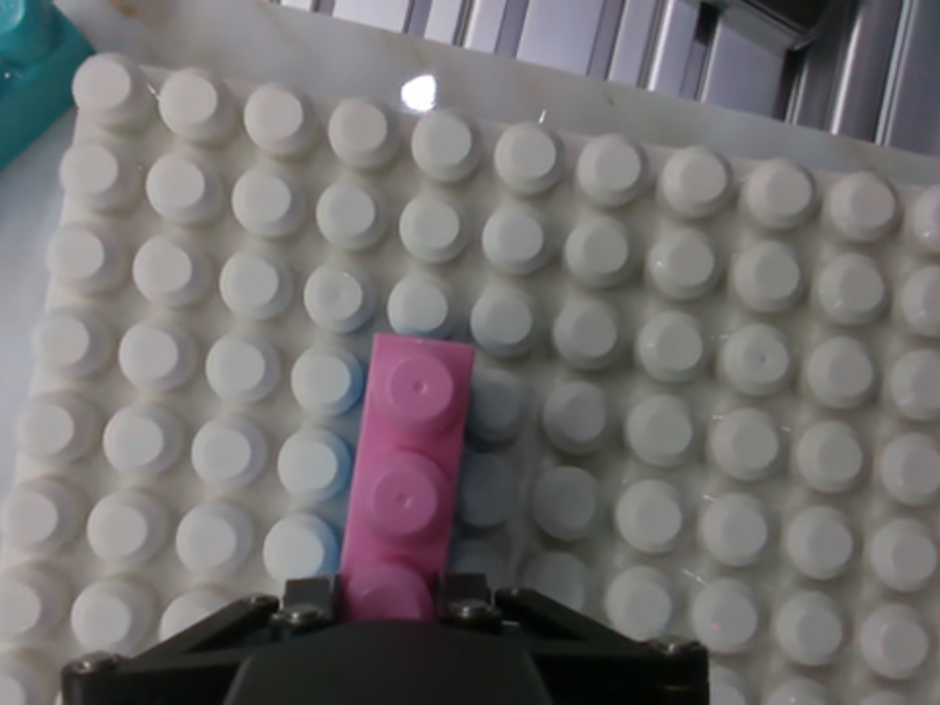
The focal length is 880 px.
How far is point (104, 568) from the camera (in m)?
0.325
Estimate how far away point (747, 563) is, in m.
0.325
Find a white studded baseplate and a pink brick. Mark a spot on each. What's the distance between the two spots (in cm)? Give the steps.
White studded baseplate: at (737, 316), depth: about 33.6 cm
Pink brick: at (406, 469), depth: about 25.7 cm
Gap in the image plane: about 13.4 cm
Depth gap = 33.6 - 25.7 = 7.9 cm
Distance = sqrt(gap in the image plane^2 + depth gap^2) = sqrt(13.4^2 + 7.9^2) = 15.6 cm
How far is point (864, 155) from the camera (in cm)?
37.9
